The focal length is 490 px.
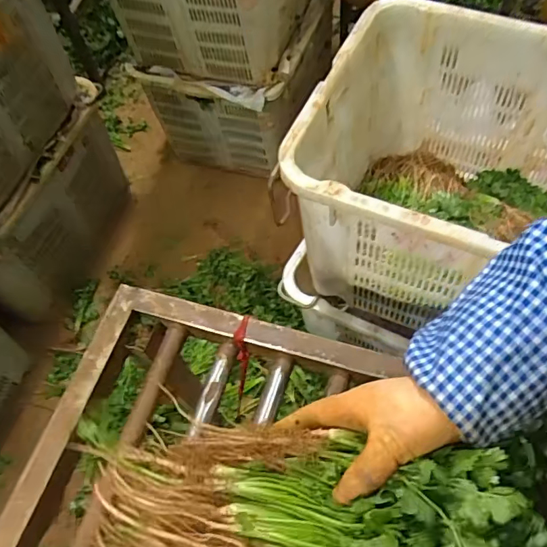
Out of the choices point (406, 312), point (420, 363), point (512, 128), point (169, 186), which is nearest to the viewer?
point (420, 363)

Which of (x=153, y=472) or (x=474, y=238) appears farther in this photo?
(x=474, y=238)

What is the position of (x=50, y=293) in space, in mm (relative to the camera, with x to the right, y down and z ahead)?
(-617, 74, 1441)

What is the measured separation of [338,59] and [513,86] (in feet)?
1.142

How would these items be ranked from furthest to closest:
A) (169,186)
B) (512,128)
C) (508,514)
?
(169,186), (512,128), (508,514)

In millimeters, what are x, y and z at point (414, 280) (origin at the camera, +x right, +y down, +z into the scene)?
(237, 18, 797)

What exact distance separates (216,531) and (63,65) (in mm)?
1382

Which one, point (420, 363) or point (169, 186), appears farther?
point (169, 186)

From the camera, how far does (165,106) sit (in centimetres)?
157.2

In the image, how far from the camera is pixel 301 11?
1.484 metres

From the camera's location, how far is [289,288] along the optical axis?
104.1cm

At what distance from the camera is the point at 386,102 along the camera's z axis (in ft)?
3.470

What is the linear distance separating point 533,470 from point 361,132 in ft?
2.906

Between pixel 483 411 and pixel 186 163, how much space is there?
61.62 inches

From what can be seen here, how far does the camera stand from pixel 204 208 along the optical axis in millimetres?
1667

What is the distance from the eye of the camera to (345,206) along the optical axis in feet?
2.240

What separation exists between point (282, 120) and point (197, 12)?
0.342 metres

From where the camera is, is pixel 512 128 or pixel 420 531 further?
pixel 512 128

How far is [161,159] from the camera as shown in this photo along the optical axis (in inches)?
71.30

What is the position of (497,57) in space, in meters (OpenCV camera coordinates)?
(0.398, -0.367, 0.884)

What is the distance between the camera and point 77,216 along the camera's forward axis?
58.38 inches

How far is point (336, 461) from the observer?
0.366 meters

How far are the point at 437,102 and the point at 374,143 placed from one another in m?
0.152
